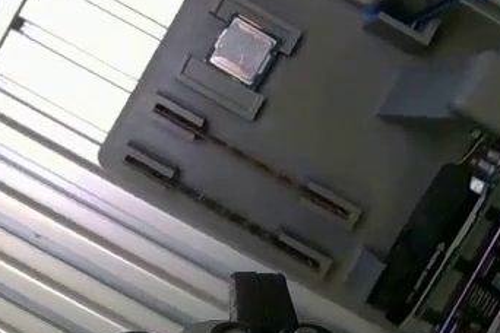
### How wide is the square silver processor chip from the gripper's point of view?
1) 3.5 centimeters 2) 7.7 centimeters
1)

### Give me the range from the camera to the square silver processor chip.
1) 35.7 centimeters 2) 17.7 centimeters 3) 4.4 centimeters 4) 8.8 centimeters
1)

